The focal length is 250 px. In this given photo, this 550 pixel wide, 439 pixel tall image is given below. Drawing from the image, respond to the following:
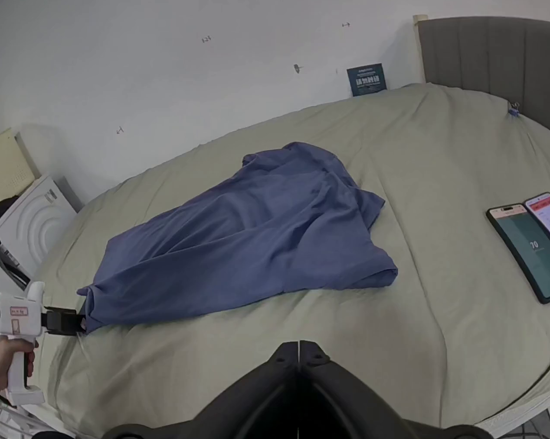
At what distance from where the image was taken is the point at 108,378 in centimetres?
27.3

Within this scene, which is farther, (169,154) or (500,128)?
(169,154)

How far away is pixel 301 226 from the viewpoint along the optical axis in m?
0.35

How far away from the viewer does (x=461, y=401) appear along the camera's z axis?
0.13 metres

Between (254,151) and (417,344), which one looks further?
(254,151)

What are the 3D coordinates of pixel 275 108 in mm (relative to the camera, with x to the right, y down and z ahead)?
(-7, -535, 1119)

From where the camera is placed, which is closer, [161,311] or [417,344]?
[417,344]

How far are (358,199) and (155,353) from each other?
375 millimetres

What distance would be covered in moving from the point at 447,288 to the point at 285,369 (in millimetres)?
239

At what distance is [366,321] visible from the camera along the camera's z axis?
23.4 cm

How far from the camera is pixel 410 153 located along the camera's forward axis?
442mm

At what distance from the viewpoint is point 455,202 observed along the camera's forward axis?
30.7cm

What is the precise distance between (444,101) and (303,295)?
730 millimetres

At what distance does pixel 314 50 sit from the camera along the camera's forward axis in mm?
949

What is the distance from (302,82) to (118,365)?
3.952ft

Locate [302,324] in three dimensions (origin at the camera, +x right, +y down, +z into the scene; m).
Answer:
(0.029, 0.119, 0.259)

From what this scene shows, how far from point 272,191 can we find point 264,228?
4.59 inches

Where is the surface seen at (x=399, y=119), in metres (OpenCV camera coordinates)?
(0.332, -0.282, 0.581)

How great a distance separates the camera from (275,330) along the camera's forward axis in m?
0.27

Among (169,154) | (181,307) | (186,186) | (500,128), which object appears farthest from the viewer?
(169,154)

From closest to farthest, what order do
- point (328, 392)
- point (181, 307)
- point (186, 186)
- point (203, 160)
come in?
point (328, 392), point (181, 307), point (186, 186), point (203, 160)

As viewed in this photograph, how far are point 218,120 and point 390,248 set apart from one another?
109.2 cm

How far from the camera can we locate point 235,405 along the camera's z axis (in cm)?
5.8
